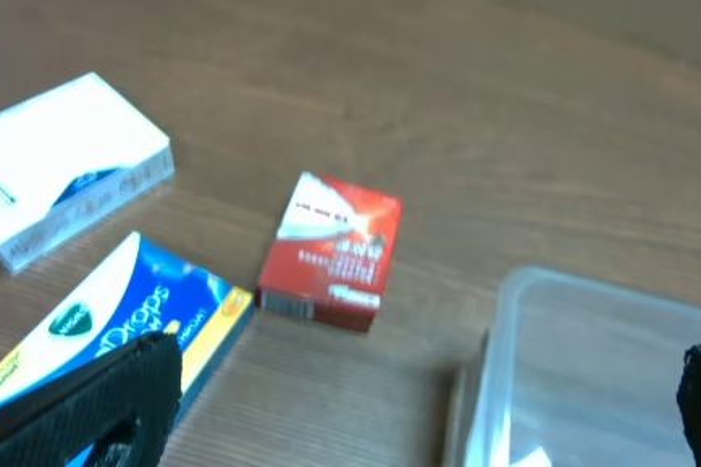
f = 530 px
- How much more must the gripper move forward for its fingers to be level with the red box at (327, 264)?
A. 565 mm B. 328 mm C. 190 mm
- C.
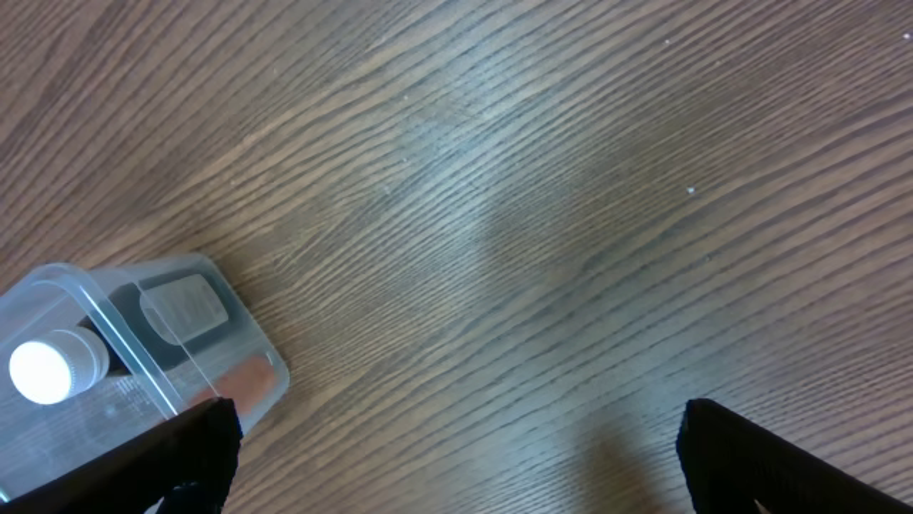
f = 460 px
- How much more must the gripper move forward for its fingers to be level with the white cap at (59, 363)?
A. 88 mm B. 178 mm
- A.
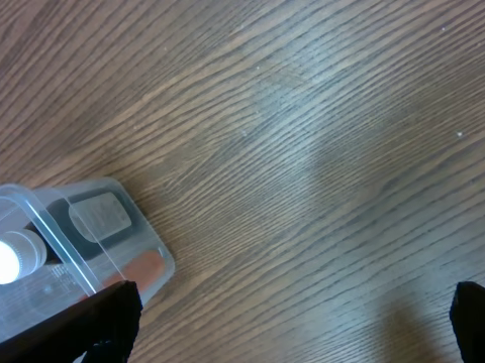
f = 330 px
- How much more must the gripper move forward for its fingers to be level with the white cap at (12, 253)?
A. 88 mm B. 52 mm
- A.
